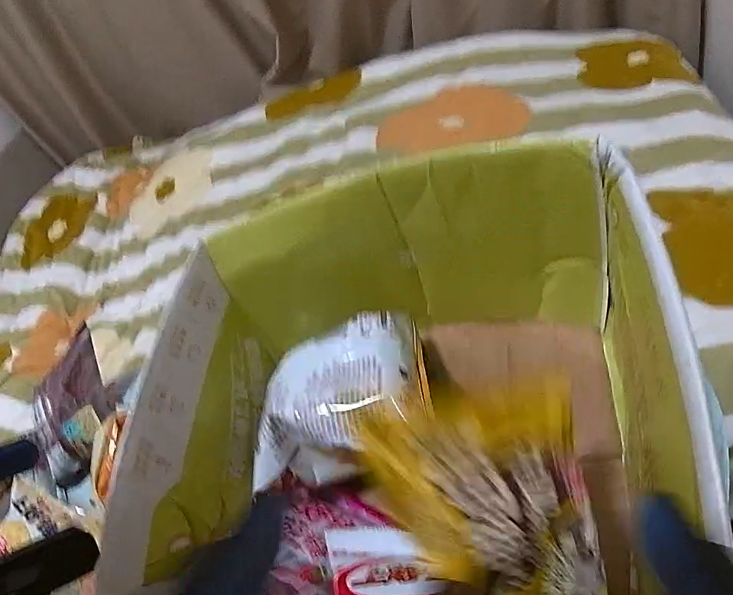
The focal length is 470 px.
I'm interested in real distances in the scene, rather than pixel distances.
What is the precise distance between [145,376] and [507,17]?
1252 millimetres

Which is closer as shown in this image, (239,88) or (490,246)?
(490,246)

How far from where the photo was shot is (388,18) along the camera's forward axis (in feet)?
3.815

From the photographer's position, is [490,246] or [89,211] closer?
[490,246]

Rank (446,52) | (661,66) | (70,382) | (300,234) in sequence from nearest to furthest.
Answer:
(300,234) < (70,382) < (661,66) < (446,52)

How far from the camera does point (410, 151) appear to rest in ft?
2.666

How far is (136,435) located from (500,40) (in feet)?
3.547

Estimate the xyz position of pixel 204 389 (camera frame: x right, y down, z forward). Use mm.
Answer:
(-100, 52, 268)

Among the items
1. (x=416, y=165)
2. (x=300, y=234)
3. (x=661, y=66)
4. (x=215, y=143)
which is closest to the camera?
(x=416, y=165)

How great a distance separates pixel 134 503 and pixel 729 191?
0.707m

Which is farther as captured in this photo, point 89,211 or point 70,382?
point 89,211

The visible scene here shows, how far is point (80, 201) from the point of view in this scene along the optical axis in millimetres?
1252

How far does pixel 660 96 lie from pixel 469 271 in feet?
2.257

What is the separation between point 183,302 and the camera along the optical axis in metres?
0.268

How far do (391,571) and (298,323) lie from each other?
0.188 meters

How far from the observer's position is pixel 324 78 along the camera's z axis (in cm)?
123.0

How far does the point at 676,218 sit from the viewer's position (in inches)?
18.36

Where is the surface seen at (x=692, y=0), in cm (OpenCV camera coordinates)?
(72.7, -79.2, 77.4)

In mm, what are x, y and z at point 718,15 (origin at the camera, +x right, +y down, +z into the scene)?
(765, -733, 729)

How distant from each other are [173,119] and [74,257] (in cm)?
65.1

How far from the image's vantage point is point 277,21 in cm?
108.2

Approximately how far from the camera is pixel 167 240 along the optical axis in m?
0.984

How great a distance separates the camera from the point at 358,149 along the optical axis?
88.5cm
